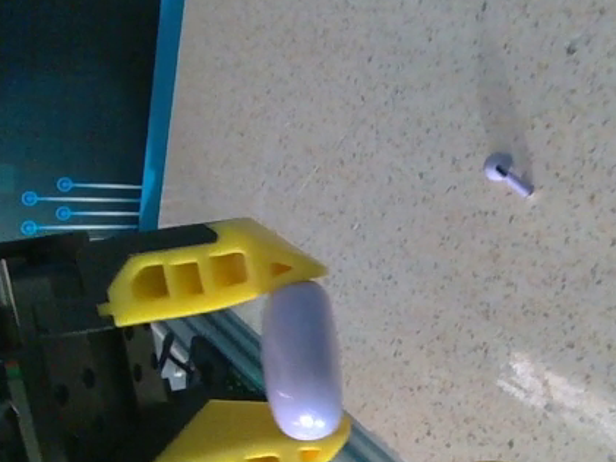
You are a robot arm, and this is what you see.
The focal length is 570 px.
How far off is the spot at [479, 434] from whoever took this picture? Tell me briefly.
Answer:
The distance between the lens and the spot at [479, 434] is 34.2 cm.
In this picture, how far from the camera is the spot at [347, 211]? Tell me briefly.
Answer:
The distance from the camera to the spot at [347, 211] is 43.6 cm.
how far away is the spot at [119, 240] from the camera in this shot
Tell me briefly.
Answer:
The camera is separated from the spot at [119, 240] by 16.3 cm.
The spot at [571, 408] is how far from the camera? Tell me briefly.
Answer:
The distance from the camera to the spot at [571, 408] is 29.6 cm.
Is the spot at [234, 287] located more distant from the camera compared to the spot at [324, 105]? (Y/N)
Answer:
N.
